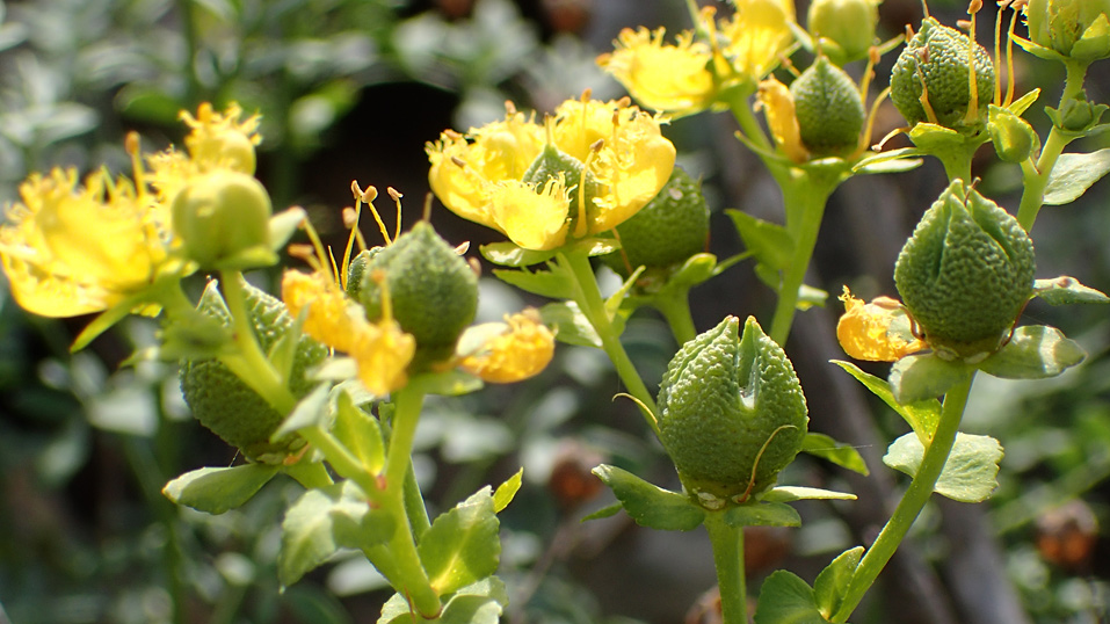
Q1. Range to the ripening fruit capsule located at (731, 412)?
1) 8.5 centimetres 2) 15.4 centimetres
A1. 1

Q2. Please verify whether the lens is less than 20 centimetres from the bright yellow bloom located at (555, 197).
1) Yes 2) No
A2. 1

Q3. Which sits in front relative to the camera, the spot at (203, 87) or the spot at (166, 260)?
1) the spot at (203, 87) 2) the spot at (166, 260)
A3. 2

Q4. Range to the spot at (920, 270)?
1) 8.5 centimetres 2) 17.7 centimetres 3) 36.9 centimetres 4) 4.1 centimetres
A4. 1

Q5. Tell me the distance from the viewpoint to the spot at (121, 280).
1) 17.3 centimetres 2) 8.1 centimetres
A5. 2

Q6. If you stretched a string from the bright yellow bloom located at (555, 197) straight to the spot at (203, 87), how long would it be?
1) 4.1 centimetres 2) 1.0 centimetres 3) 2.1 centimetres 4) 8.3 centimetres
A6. 4

